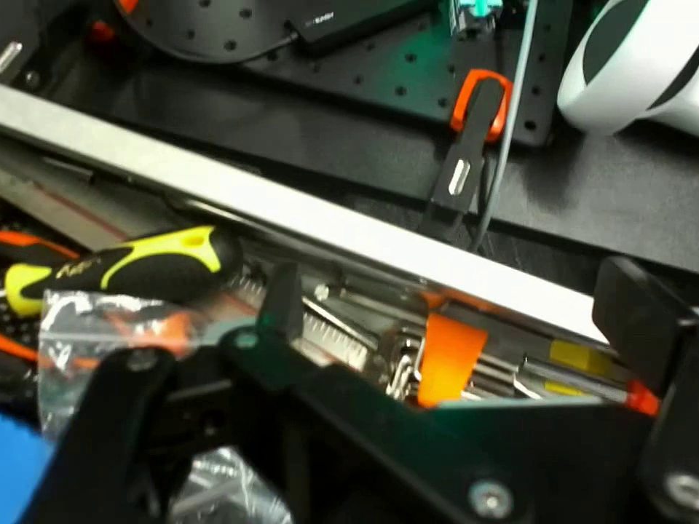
> Depth of point (666,205) from the viewer? [centimeters] Roughly is fine.
Roughly 31 cm.
> Is point (630,213) more distant from the camera than 50 cm? Answer yes or no.
no
> Estimate the distance from the camera to point (582,183). [centimeters] Roughly is fine.
I'd say 32 cm.
> camera to point (687,247) distance pls
[centimeters] Roughly is fine.
Its depth is about 30 cm.
> What distance separates point (611,190) from the camera? [centimeters] Roughly is fine.
31 cm, roughly.
